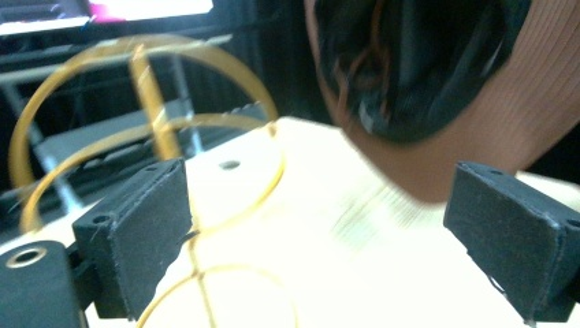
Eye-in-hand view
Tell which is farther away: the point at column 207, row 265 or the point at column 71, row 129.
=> the point at column 71, row 129
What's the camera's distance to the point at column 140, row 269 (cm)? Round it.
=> roughly 7 cm
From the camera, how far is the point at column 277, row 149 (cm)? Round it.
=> roughly 63 cm
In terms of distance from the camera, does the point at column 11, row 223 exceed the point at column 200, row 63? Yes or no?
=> no
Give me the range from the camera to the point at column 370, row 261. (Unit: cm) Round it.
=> roughly 34 cm
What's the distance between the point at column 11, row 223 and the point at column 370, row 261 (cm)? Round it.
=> roughly 183 cm
